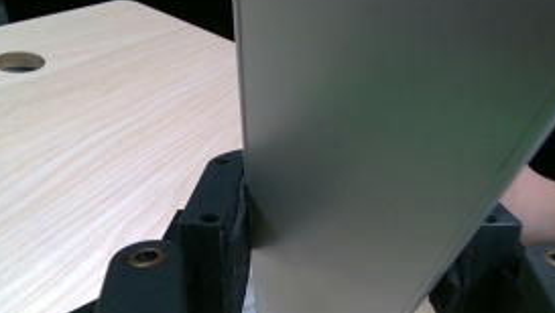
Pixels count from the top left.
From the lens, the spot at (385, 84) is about 2.2 inches away.
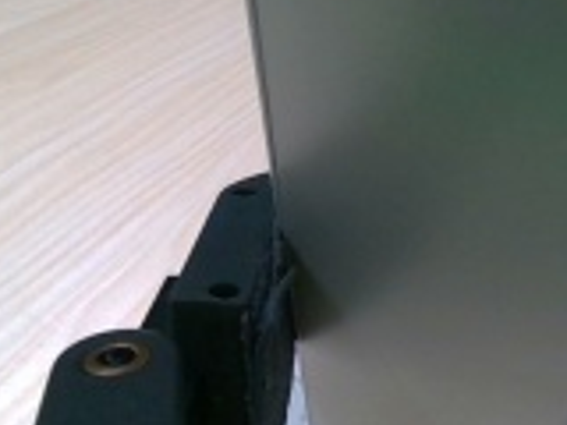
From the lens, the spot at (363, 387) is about 4.4 inches away.
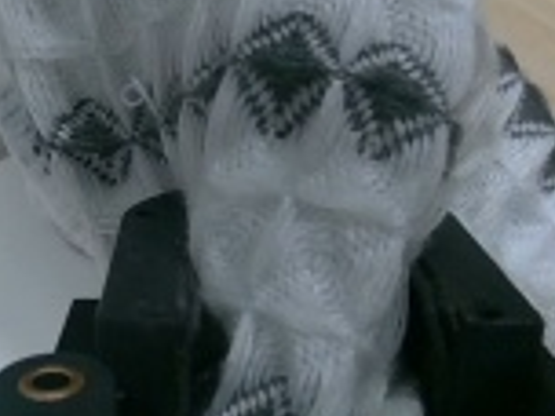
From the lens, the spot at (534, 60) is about 7.2 inches away.
